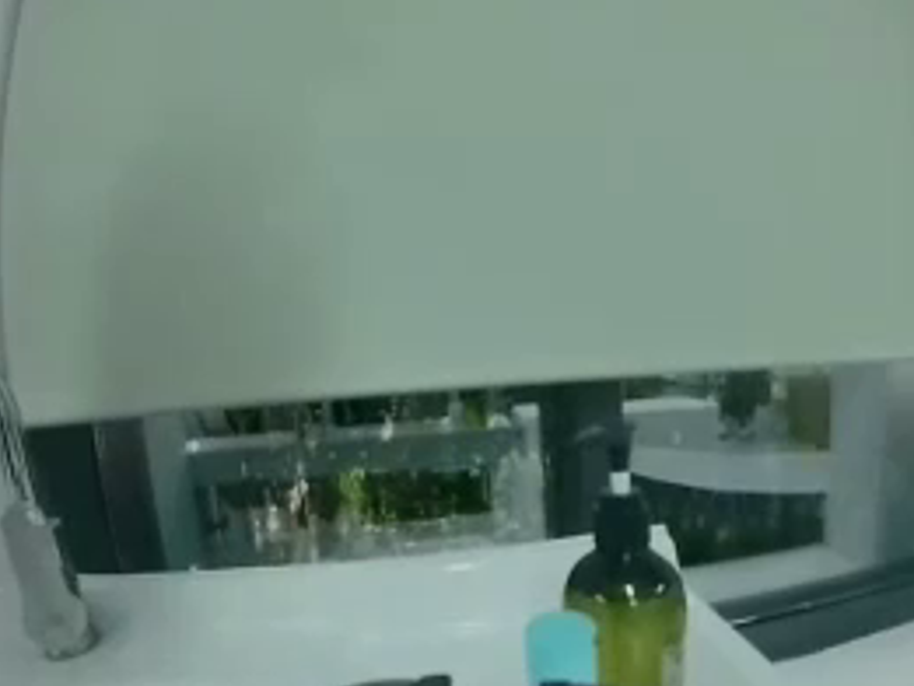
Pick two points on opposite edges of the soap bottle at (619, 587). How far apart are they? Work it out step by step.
True size ≈ 4.8 cm
Edge pixels: (573, 607), (669, 566)
Size in the image = √((669 − 573)² + (607 − 566)²) = 104 px
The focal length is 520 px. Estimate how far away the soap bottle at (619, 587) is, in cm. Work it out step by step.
Depth = focal length × true size / size in the image = 520 × 4.8 / 104 = 24.0 cm
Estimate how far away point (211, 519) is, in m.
1.078
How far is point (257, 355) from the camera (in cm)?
54.6
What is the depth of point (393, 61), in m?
0.525
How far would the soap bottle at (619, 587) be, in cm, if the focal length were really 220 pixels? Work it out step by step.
Depth = focal length × true size / size in the image = 220 × 4.8 / 104 = 10.2 cm
